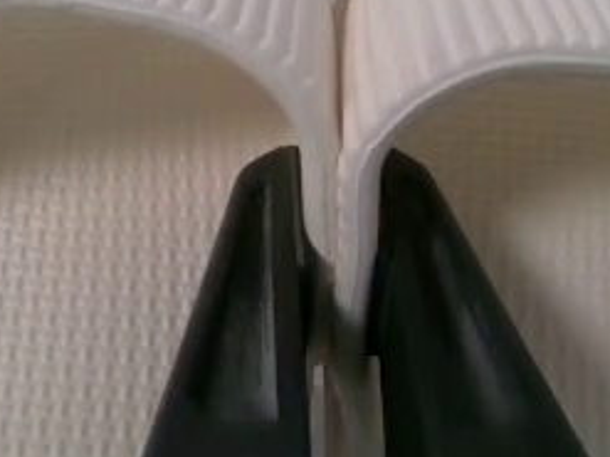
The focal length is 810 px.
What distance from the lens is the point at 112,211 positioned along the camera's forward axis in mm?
216

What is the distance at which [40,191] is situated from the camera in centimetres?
22.5

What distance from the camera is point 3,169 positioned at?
22.7 centimetres

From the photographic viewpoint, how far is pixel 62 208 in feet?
0.727

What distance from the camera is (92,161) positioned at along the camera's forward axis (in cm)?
22.1

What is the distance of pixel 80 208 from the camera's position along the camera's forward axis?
0.221m
